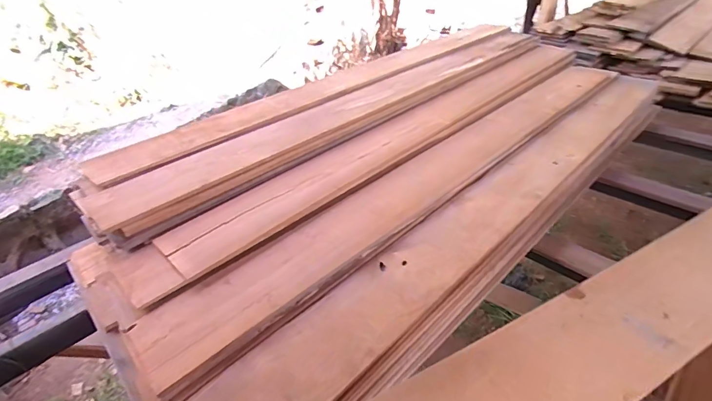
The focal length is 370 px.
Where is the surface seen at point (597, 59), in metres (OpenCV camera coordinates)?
(1.416, -0.824, 2.176)

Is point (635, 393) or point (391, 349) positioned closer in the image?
point (635, 393)

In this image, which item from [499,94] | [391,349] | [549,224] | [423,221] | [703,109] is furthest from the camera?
[703,109]

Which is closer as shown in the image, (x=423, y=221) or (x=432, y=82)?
(x=423, y=221)

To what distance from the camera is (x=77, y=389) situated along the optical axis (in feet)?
5.536

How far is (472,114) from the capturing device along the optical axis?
4.862ft

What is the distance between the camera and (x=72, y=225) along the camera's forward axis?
237.3 centimetres

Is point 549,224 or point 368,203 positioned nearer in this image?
point 368,203

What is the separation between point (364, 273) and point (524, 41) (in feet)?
6.110

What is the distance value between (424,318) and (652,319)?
1.354 feet

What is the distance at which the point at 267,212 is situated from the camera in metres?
1.021

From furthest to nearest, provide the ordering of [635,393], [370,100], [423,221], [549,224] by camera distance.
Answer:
1. [370,100]
2. [549,224]
3. [423,221]
4. [635,393]

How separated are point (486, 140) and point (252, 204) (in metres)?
0.828

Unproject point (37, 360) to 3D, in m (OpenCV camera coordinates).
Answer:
(-0.962, 0.482, 1.121)

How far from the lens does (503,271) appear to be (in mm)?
1000

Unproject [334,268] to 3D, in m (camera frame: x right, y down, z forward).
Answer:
(-0.052, 0.160, 0.882)

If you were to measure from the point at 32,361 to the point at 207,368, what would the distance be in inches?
31.90

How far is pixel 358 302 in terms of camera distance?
81.6 cm

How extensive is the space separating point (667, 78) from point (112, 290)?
2.736 metres

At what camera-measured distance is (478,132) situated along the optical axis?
53.83 inches

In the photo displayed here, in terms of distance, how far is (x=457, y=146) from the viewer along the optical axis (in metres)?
1.307

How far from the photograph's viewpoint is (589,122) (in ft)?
5.011

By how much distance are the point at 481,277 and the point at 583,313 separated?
26.1 centimetres
